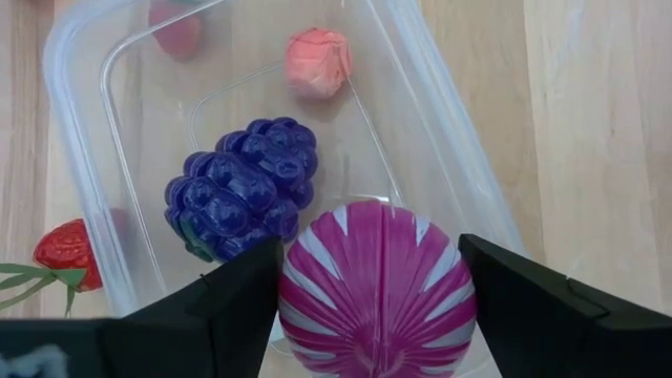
| TCP approach distance the tupperware located at (148, 106) | 7.3 cm |
| TCP lateral offset to the tupperware located at (148, 106) | 10.3 cm to the left |
| vertical error from the tool axis to the tupperware located at (148, 106), wrist view | 3.6 cm up |
| distance from fingertips to the pink striped fruit located at (379, 299) | 3.1 cm |
